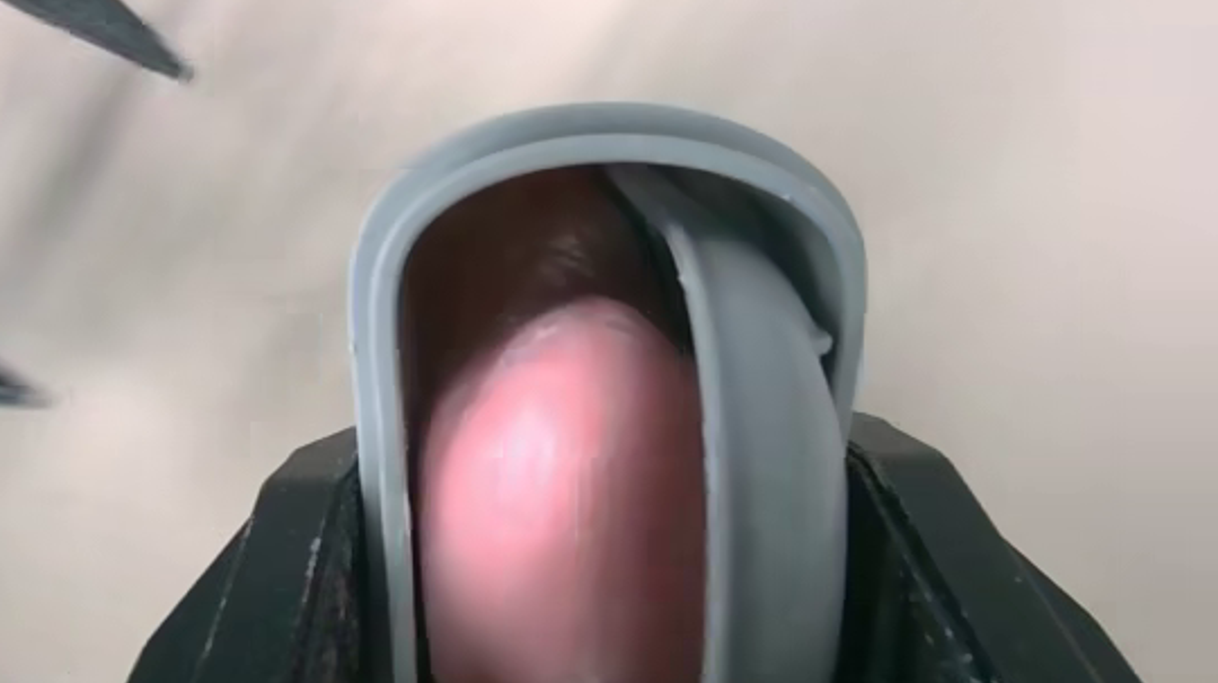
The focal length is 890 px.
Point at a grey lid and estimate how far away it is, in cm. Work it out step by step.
Position in the image: (761, 235)
Edge pixels: (362, 484), (842, 484)
Apparent span = 842 - 362 = 480 px
True span ~ 3.6 cm
Distance from the camera = focal length * true span / apparent span = 890 * 3.6 / 480 = 6.7 cm
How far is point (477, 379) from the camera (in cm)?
6.9
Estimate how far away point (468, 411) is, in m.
0.068
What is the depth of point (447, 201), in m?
0.064
